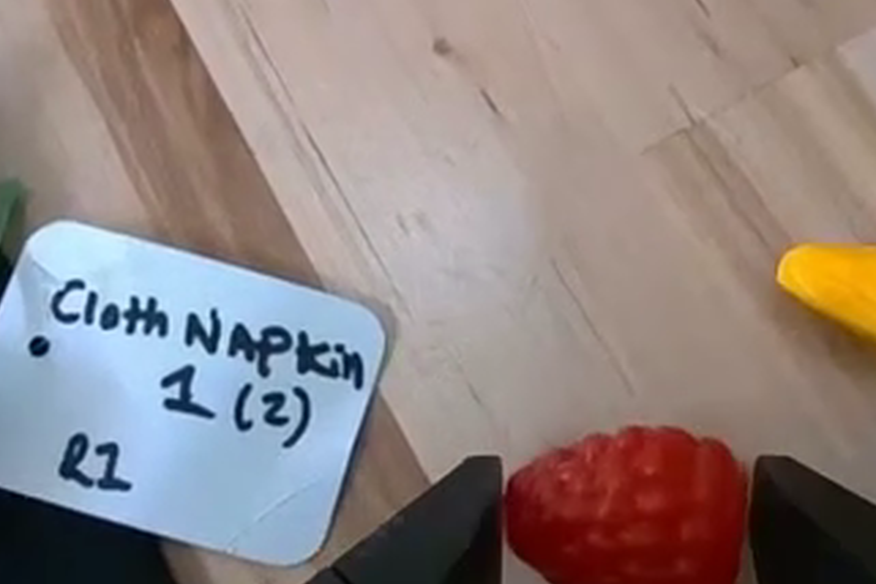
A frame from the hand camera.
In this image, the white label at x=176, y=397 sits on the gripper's left.
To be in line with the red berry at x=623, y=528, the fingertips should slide 0.003 m to the left.
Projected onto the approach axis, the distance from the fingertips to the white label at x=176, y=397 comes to 0.008 m.
